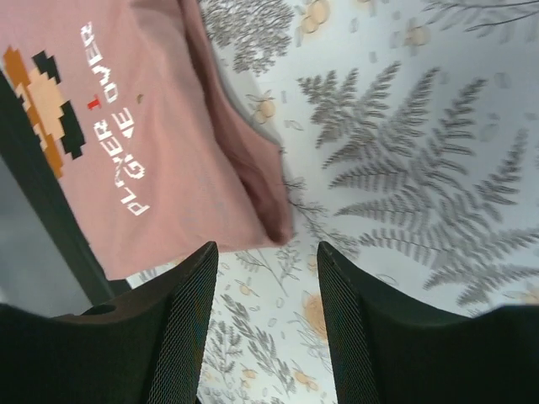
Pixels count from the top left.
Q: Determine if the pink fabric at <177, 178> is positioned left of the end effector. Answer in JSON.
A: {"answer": true}
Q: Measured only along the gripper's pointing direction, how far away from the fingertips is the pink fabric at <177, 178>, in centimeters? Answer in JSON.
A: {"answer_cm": 7.4}
